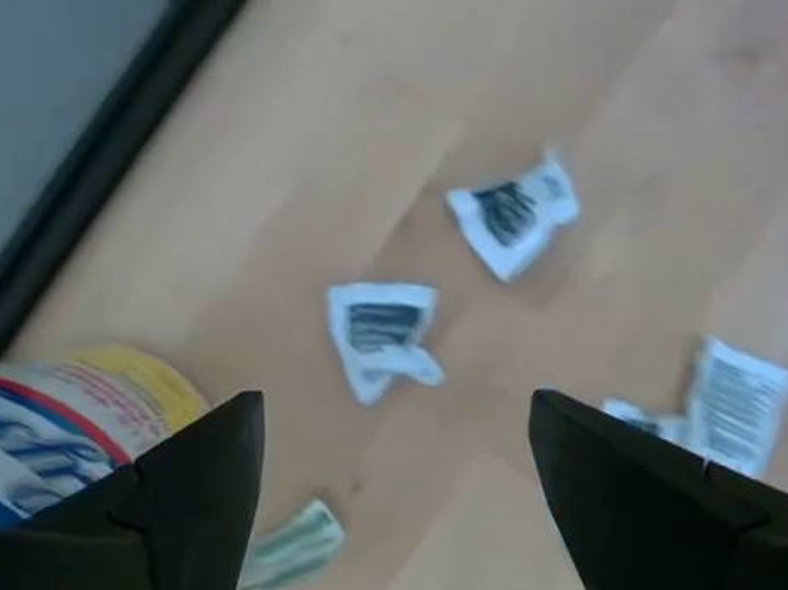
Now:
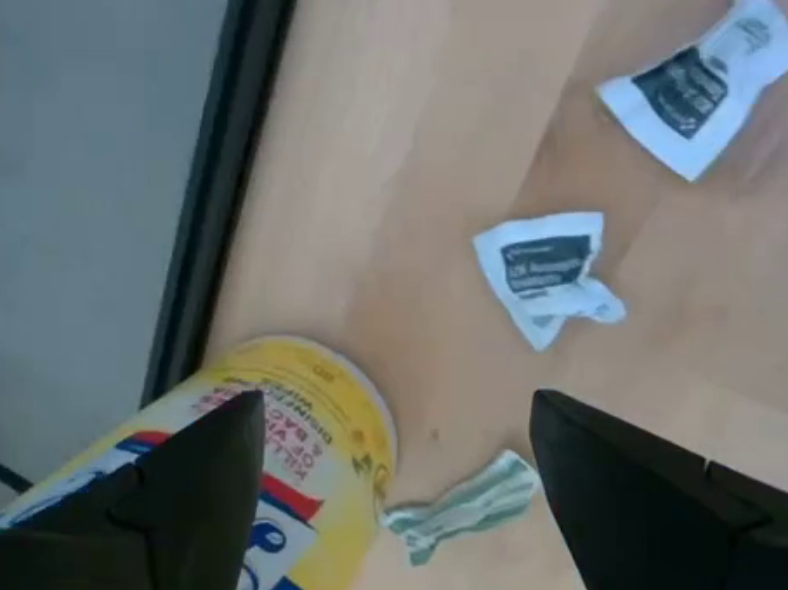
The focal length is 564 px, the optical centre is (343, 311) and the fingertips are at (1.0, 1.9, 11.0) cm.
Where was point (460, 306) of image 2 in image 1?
[301, 350]
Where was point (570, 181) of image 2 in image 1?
[414, 261]
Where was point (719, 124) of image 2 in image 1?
[526, 243]
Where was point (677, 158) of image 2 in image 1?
[495, 261]
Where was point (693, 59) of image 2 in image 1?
[512, 192]
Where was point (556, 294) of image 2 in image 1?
[389, 352]
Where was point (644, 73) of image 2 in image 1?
[481, 192]
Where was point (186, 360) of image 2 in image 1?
out of view
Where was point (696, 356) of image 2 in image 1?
[490, 428]
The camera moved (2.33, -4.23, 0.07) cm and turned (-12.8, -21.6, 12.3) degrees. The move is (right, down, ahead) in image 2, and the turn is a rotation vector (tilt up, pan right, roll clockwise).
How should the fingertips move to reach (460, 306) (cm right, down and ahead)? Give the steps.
Same point in image 1: (301, 350)
Lens distortion: small
Without the rotation = (301, 350) rotated by (12.8, 21.6, -12.3) degrees = (515, 206)
Shift in y = 206 - 306 = -100 px
Pixels from centre = 206 - 311 = -105 px
Depth = (focal length * move down - pixels from centre * move ahead) / shift = (564 * (-4.23) - (-105) * 0.07) / (-100) = (-2385.72 - (-7.35)) / (-100) = -2378.37 / (-100) = 23.8 cm
Right of the camera = (x - centre x) * depth / focal length = (460 - 343) * 23.8 / 564 = 4.9 cm
Down from the camera = (y - centre y) * depth / focal length = (306 - 311) * 23.8 / 564 = -0.2 cm
Offset = (right, down, depth) - fingertips = (4.9, -0.2, 23.8) - (1.0, 1.9, 11.0) = (3.9, -2.1, 12.8) cm
Would the fingertips close on that exact spot? no
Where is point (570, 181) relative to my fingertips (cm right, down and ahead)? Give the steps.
Same point in image 1: (414, 261)
Lens distortion: small
Without the rotation = (414, 261) rotated by (12.8, 21.6, -12.3) degrees = (632, 70)
Shift in y = 70 - 181 = -111 px
Pixels from centre = 70 - 311 = -241 px
Depth = (focal length * move down - pixels from centre * move ahead) / shift = (564 * (-4.23) - (-241) * 0.07) / (-111) = (-2385.72 - (-16.87)) / (-111) = -2368.85 / (-111) = 21.3 cm
Right of the camera = (x - centre x) * depth / focal length = (570 - 343) * 21.3 / 564 = 8.6 cm
Down from the camera = (y - centre y) * depth / focal length = (181 - 311) * 21.3 / 564 = -4.9 cm
Offset = (right, down, depth) - fingertips = (8.6, -4.9, 21.3) - (1.0, 1.9, 11.0) = (7.6, -6.8, 10.3) cm
Would the fingertips close on that exact spot? no
